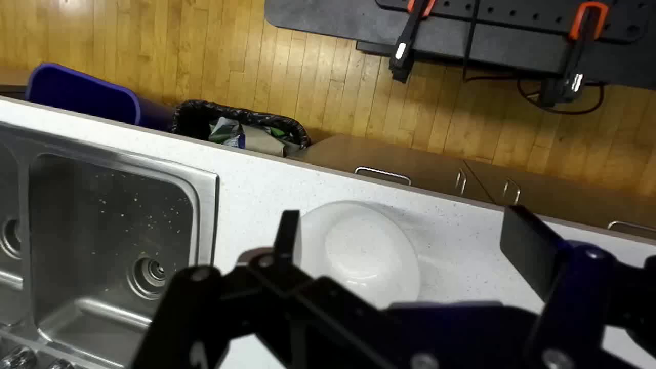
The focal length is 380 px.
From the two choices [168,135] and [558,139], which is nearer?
[168,135]

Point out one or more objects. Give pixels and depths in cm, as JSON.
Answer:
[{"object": "bowl", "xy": [358, 251], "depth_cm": 59.8}]

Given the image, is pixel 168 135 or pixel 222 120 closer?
pixel 168 135

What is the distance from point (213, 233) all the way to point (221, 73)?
1.142 meters

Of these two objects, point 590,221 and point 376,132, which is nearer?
point 590,221

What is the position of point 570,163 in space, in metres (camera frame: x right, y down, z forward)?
(0.902, -0.081, 1.418)

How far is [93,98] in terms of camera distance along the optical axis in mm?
1017

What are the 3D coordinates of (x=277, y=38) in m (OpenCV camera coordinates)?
(-0.217, -0.598, 1.538)

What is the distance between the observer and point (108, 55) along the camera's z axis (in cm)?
166.8

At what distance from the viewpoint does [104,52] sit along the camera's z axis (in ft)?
5.471

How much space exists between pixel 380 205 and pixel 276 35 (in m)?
1.182

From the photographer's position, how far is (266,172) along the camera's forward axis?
609 millimetres

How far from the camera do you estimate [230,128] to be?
104.0cm

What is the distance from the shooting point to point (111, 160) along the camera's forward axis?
25.41 inches

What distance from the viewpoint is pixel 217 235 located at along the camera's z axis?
0.649m

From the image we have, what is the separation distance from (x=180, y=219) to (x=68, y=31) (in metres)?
1.483

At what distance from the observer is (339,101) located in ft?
5.103

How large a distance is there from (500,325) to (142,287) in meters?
0.887
